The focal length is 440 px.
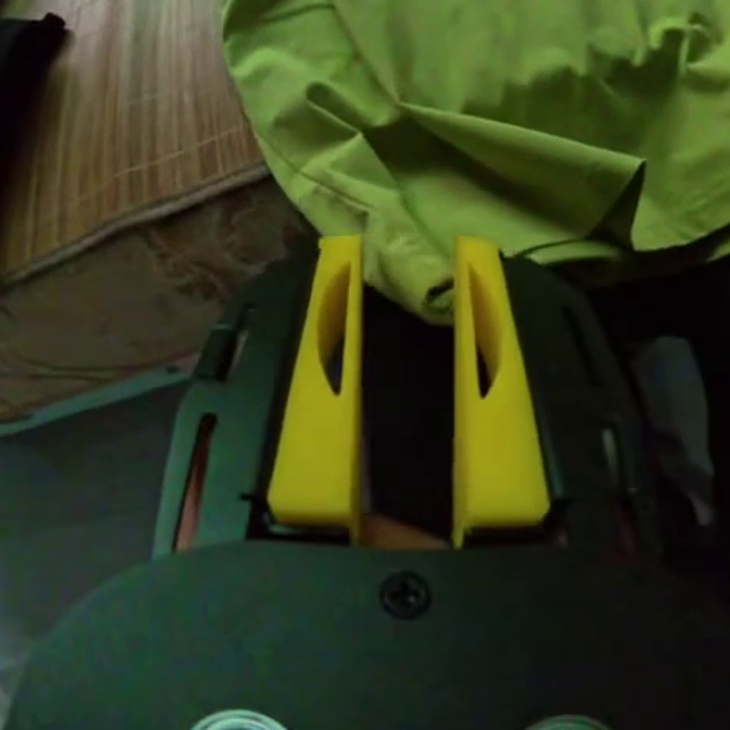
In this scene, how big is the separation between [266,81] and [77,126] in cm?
24.3

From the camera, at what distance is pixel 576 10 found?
27.7 centimetres

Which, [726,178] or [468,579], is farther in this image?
[726,178]

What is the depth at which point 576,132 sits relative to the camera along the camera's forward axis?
29.9 cm

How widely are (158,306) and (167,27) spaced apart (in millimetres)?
316

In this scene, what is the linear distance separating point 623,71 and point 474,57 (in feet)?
0.447

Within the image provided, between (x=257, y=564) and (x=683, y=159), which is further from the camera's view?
(x=683, y=159)

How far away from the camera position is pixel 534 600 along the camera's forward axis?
5.4 centimetres

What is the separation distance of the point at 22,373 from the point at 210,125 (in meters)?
0.403

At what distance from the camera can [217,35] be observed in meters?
0.360

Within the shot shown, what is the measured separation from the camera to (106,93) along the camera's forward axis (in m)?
0.380

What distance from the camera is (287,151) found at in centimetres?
31.2

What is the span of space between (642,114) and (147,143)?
46.5 cm

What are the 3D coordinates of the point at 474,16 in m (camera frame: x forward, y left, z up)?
(0.298, -0.094, 0.304)

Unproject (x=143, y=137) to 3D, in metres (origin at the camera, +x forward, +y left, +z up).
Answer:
(0.364, 0.224, 0.208)

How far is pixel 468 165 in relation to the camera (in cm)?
31.1

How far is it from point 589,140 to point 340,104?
0.211 metres

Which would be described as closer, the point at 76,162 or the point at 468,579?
the point at 468,579

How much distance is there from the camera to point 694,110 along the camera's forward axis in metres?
0.268

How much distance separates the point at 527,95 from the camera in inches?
11.53

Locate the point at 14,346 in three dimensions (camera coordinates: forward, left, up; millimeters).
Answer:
(446, 421, -5)
